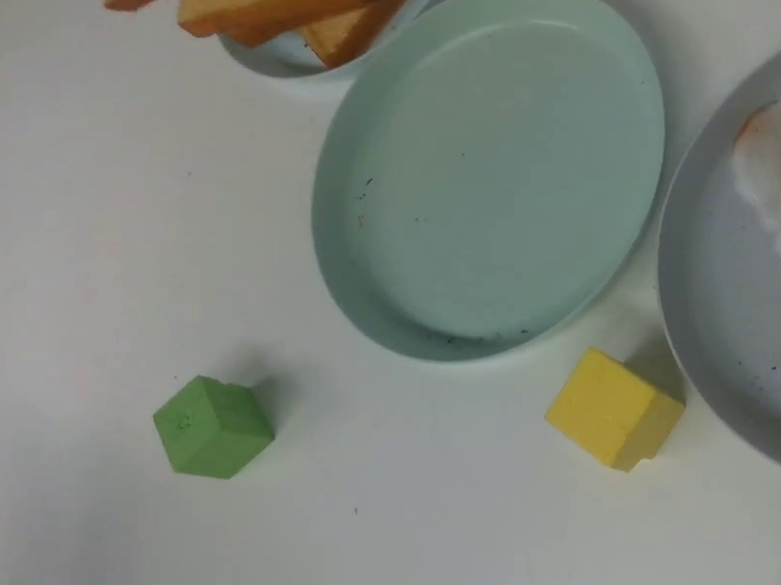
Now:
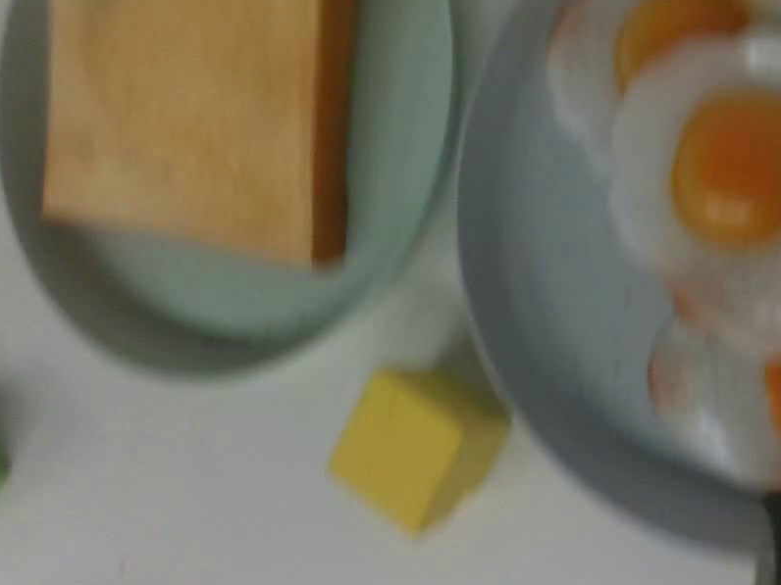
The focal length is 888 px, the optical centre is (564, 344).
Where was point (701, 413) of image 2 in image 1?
out of view
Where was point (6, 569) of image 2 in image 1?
[254, 520]
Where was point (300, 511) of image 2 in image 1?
[505, 478]
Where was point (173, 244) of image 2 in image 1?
[432, 273]
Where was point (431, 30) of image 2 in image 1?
[649, 128]
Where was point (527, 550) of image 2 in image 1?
[689, 512]
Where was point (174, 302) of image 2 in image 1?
[427, 315]
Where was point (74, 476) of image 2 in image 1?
[324, 446]
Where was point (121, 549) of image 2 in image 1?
[353, 504]
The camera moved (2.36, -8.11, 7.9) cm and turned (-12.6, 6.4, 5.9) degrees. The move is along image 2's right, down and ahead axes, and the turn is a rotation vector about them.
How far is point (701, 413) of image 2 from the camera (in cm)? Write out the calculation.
Same point in image 1: out of view, so can't triangulate
Depth ≈ 25.8 cm
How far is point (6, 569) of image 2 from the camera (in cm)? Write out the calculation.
Same point in image 1: (254, 520)
Lens distortion: small
Without the rotation = (254, 520) rotated by (12.6, -6.4, -5.9) degrees = (157, 363)
Parallax in y = 363 − 569 = -206 px
Pixels from centre = 363 − 344 = 19 px
Depth = (focal length × move down − pixels from centre × move ahead) ÷ parallax = (888 × (-8.11) − 19 × 7.9) ÷ (-206) = (-7201.68 − 150.1) ÷ (-206) = -7351.78 ÷ (-206) = 35.7 cm
